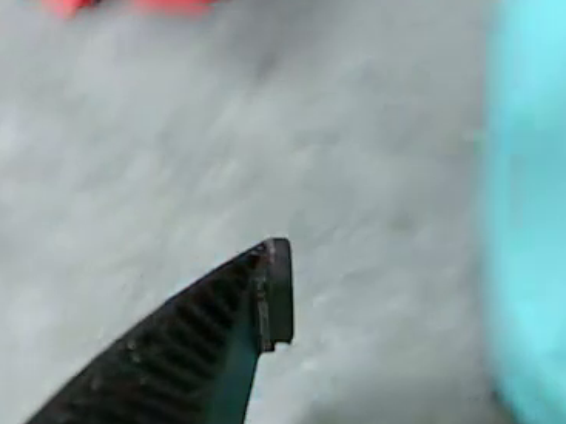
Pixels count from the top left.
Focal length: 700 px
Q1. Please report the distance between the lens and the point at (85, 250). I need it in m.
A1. 0.273

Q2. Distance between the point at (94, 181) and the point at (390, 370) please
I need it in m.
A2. 0.133

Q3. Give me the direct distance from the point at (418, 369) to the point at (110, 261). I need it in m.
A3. 0.124

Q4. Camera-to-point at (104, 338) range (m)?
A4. 0.281

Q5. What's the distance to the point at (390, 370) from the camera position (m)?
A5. 0.274

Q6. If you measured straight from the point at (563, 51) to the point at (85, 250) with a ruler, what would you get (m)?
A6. 0.191

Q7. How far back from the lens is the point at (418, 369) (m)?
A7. 0.273

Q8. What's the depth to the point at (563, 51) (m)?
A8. 0.241

